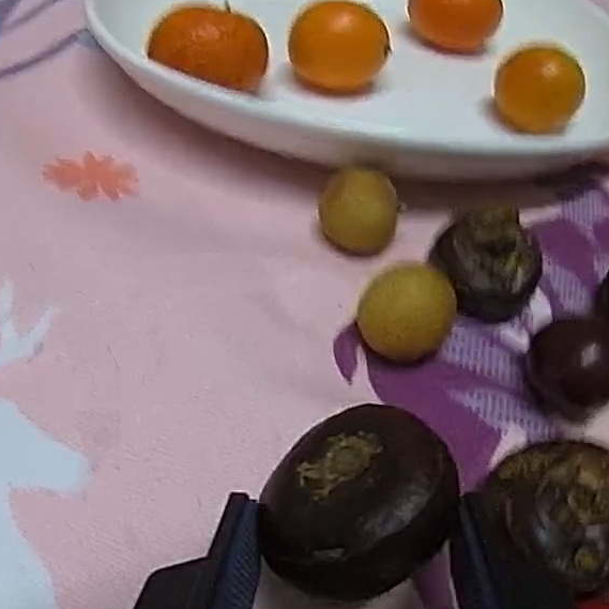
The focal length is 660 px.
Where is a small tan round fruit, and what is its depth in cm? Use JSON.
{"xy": [406, 310], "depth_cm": 16.7}
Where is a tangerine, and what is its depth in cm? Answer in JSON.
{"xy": [454, 6], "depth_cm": 26.7}
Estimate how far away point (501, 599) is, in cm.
8.7
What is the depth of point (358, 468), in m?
0.112
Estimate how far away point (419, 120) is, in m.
0.245
